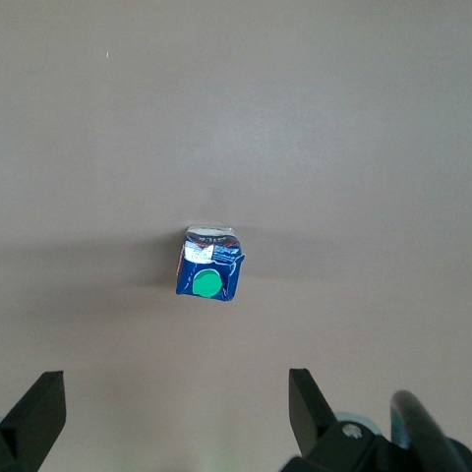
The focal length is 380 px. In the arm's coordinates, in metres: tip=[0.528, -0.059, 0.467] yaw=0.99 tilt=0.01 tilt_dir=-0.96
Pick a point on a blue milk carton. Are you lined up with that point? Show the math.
Blue milk carton: pixel (211, 255)
Where the gripper would land: (191, 260)
Error right in the image ≈ 0.023 m
Error up in the image ≈ 0.005 m
Image right, in the arm's axes = (cos(yaw), sin(yaw)) = (cos(0.99), sin(0.99)) = (0.549, 0.836)
Image up, in the arm's axes = (-sin(yaw), cos(yaw)) = (-0.836, 0.549)
Move = error right * image right + error up * image up = 0.023 * (0.549, 0.836) + 0.005 * (-0.836, 0.549) = (0.008, 0.022) m
Target = tip + move = (0.528, -0.059) + (0.008, 0.022) = (0.536, -0.037) m
Length of the move = sqrt(0.008^2 + 0.022^2) = 0.023 m
Lined up (within 0.02 m)? 0.023 >= 0.02, so no
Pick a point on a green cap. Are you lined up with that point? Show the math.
Green cap: pixel (206, 280)
Where the gripper would land: (191, 260)
Error right in the image ≈ 0.017 m
Error up in the image ≈ -0.024 m
Image right, in the arm's axes = (cos(yaw), sin(yaw)) = (cos(0.99), sin(0.99)) = (0.549, 0.836)
Image up, in the arm's axes = (-sin(yaw), cos(yaw)) = (-0.836, 0.549)
Move = error right * image right + error up * image up = 0.017 * (0.549, 0.836) + (-0.024) * (-0.836, 0.549) = (0.029, 0.001) m
Target = tip + move = (0.528, -0.059) + (0.029, 0.001) = (0.557, -0.058) m
Length of the move = sqrt(0.029^2 + 0.001^2) = 0.029 m
Lined up (within 0.02 m)? 0.029 >= 0.02, so no
